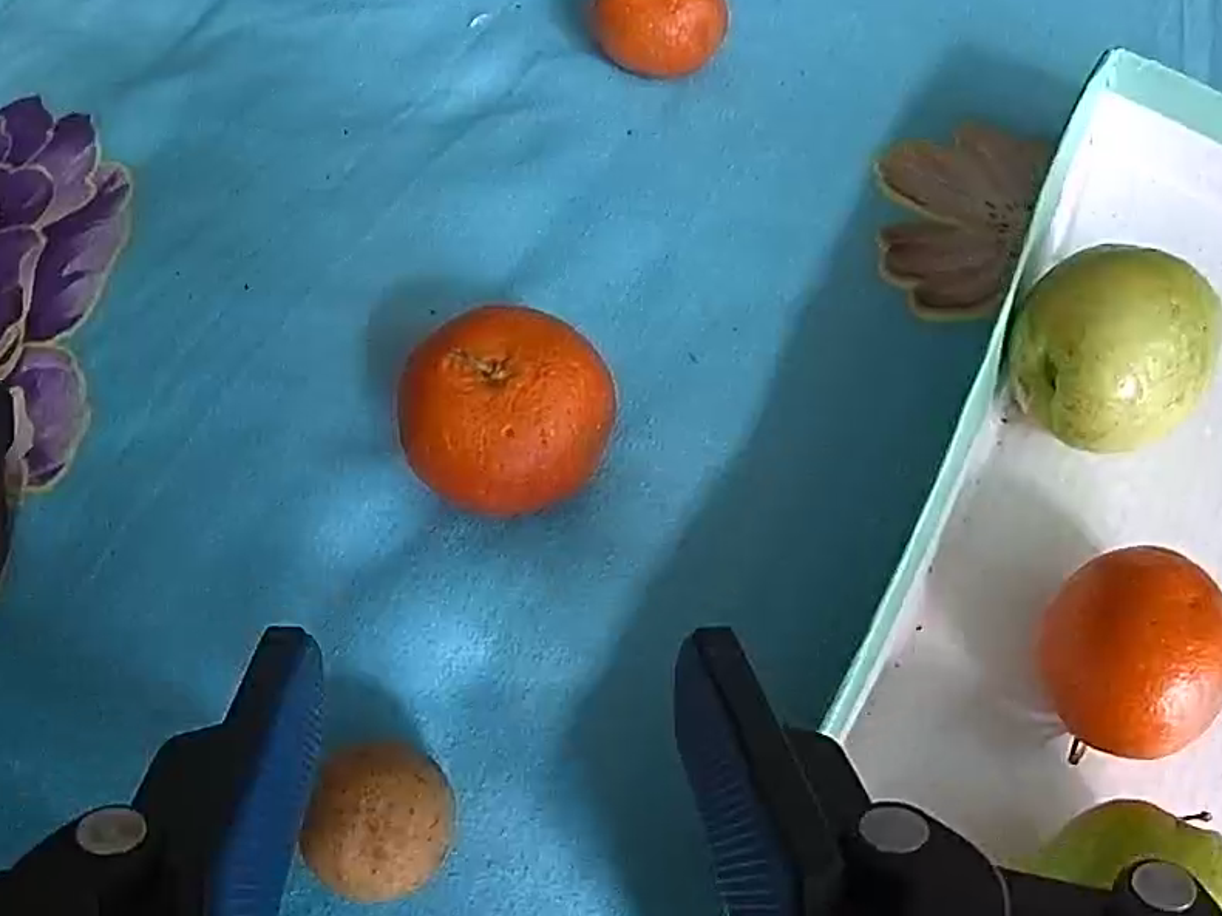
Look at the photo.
Direction in the image for moving the orange at pixel 507,402 to the small tan fruit at pixel 379,814? Select up or down.
a: up b: down
Answer:
b
Does the orange at pixel 507,402 measure under 2.3 cm across?
a: No b: Yes
Answer:
a
